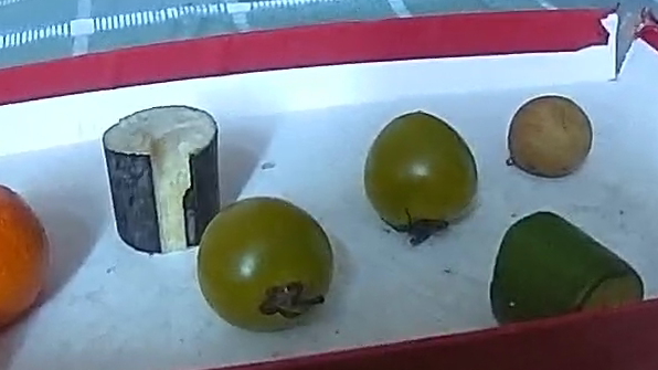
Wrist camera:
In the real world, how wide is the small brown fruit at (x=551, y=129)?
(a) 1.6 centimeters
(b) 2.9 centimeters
b
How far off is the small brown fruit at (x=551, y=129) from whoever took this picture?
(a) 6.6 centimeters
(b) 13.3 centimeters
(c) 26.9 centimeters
c
